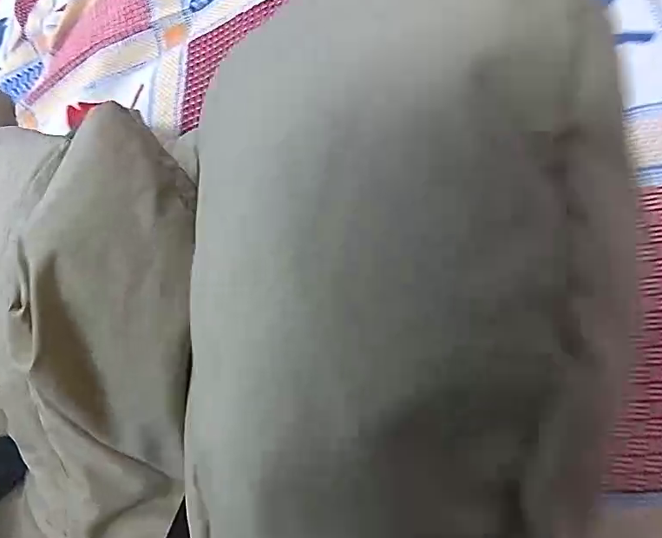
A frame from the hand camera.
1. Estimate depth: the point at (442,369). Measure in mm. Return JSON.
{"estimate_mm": 62}
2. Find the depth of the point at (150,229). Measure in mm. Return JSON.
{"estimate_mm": 124}
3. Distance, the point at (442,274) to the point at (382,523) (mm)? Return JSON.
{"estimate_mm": 31}
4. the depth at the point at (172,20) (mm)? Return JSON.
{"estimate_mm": 348}
